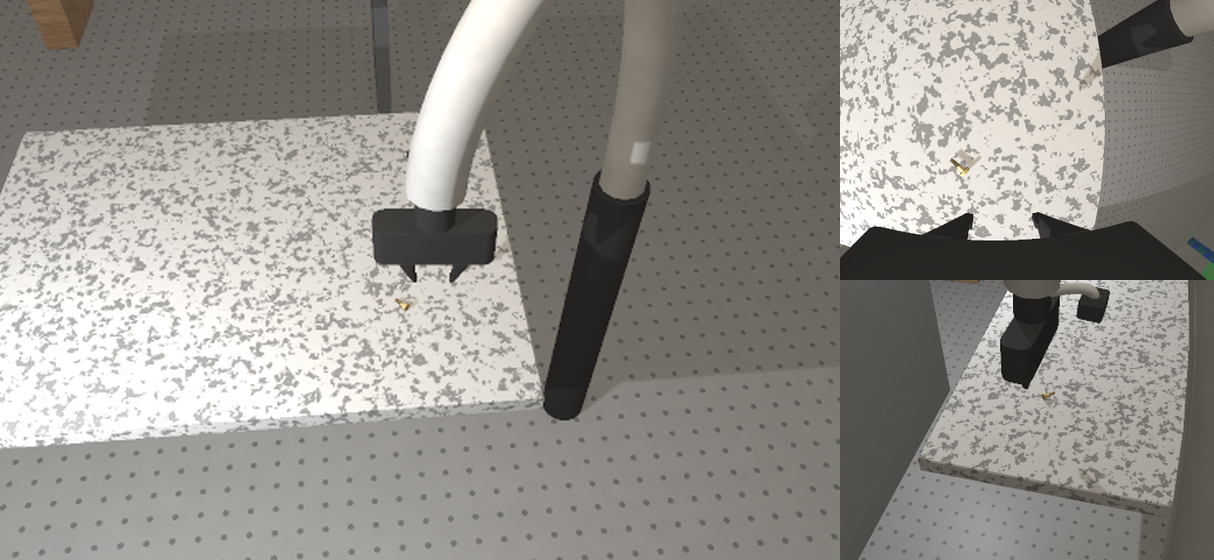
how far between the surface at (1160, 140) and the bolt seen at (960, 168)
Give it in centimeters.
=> 128.2
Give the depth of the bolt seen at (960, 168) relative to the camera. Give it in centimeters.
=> 18.2
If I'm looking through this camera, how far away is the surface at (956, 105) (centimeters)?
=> 17.8
